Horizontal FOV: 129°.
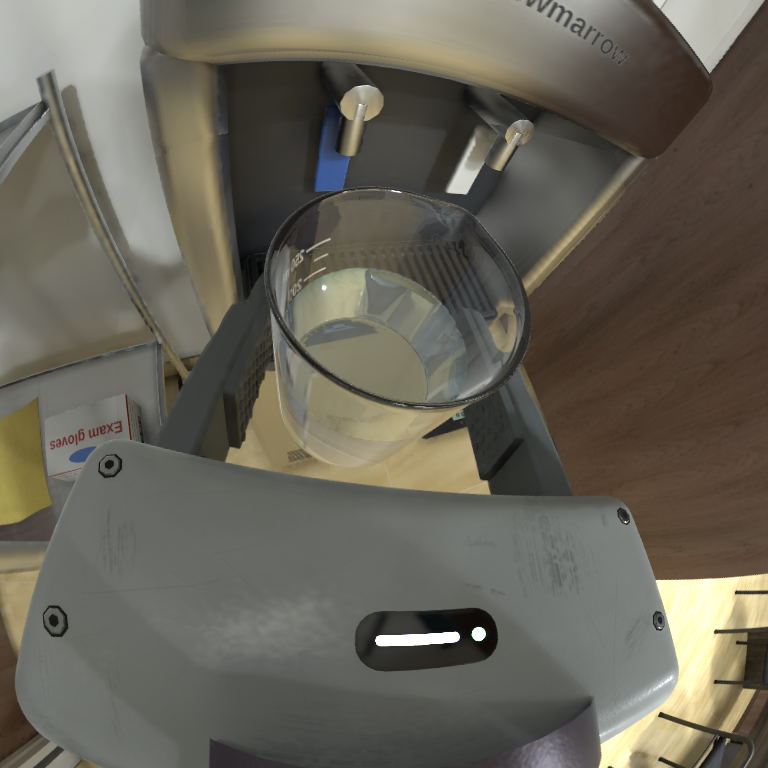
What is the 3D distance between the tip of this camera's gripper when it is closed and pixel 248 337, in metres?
0.067

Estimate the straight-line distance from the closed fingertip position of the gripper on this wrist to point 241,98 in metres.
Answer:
0.171

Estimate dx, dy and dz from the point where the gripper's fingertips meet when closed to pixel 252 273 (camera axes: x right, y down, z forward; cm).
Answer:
(-11.3, -6.4, 13.6)

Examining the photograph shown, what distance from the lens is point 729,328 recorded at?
466 mm

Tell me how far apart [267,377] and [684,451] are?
94.8cm

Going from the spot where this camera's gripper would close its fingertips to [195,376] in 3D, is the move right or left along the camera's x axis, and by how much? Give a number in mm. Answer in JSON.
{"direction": "left", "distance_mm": 40}

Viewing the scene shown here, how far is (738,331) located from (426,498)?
869 millimetres

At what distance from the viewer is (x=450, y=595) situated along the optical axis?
0.128 ft

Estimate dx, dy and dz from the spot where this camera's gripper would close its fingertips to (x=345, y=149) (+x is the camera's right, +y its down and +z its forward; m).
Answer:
(-0.017, -0.098, 0.018)

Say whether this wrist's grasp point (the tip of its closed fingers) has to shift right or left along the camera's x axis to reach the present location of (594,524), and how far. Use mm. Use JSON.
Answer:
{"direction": "right", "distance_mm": 45}

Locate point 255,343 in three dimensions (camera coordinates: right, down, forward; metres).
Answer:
(-0.034, -0.011, 0.086)

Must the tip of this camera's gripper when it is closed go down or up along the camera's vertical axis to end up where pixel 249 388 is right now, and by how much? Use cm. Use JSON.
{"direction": "down", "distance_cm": 3.6}

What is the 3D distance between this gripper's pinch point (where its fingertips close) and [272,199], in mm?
178

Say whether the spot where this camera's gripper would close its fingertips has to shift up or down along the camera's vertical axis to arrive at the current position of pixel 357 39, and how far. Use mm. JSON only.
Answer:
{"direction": "up", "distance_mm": 82}

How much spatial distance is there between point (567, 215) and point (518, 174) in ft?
0.234

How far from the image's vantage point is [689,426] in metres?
0.603

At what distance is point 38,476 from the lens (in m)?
0.420

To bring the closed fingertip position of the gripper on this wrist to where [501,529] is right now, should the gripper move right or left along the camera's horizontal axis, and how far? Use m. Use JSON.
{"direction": "right", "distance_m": 0.023}

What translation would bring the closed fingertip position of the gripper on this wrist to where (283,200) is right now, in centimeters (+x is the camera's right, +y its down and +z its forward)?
(-8.0, -11.8, 10.6)

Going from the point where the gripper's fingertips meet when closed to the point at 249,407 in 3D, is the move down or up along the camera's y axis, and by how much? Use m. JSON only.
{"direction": "down", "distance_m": 0.041}
